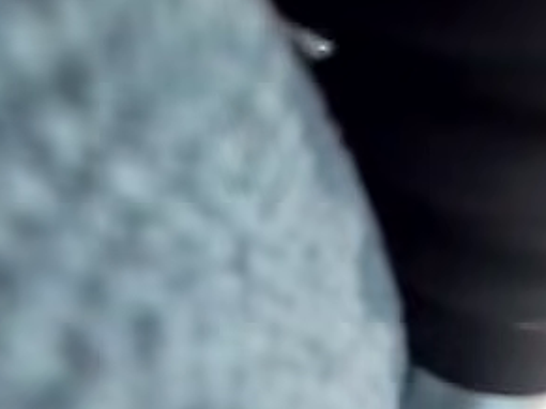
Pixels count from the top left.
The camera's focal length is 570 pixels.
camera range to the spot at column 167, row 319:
61 mm
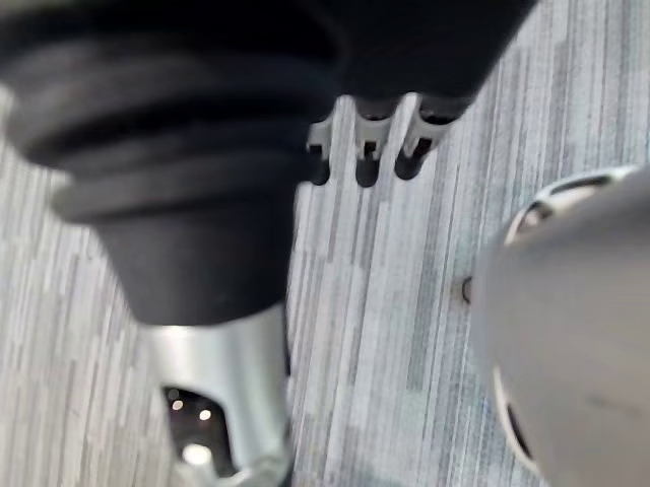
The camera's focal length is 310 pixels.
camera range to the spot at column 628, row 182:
145 mm
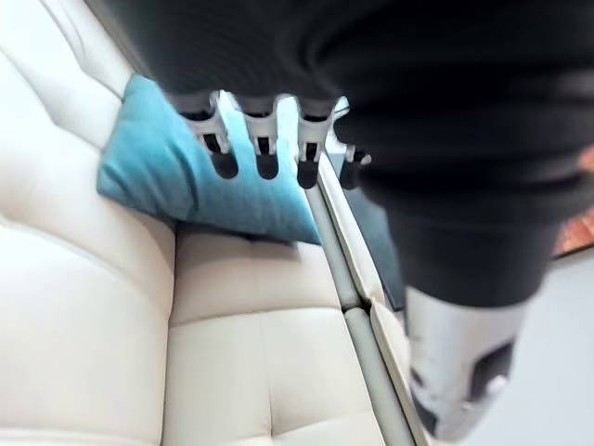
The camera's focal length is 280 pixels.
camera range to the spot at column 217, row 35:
76 mm
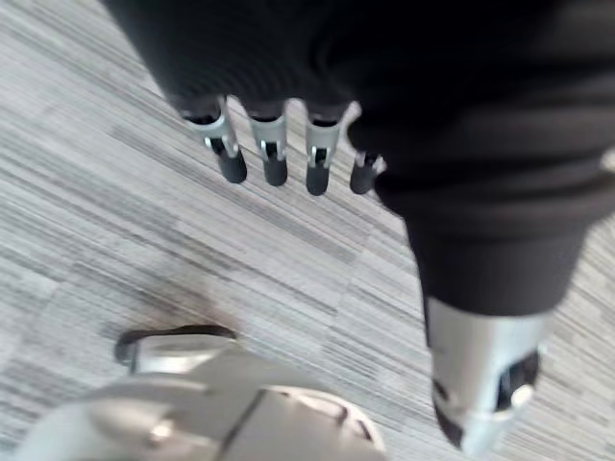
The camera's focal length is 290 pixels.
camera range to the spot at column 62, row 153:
473 mm
